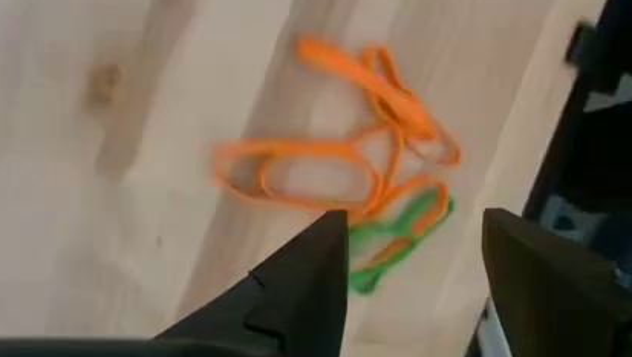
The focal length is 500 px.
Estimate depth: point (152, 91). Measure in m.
0.182 meters.
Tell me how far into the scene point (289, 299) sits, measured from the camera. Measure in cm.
6.7 centimeters.
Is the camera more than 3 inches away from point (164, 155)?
Yes.
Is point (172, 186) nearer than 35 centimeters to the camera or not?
Yes.
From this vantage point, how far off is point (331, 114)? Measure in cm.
21.4 centimeters.
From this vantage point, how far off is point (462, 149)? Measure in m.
0.256 meters.
